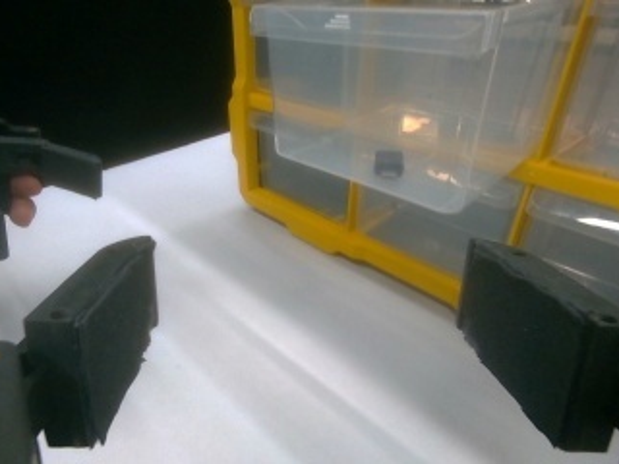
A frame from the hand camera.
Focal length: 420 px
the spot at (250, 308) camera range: 31 cm
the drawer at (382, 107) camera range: 19 cm
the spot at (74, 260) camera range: 35 cm
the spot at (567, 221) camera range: 23 cm
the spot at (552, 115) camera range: 22 cm
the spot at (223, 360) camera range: 26 cm
